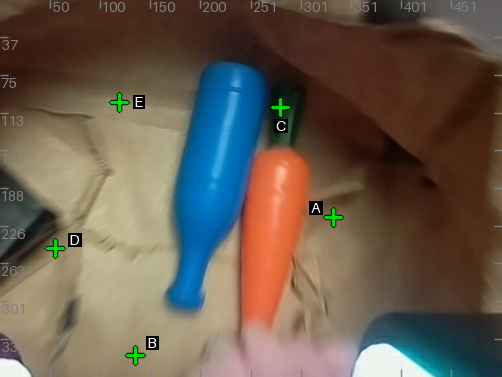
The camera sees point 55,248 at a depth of 172 mm.
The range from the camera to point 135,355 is 171 mm.
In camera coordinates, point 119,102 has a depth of 193 mm.
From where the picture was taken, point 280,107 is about 194 mm away.
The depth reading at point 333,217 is 207 mm.
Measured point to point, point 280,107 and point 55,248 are 118 mm apart.
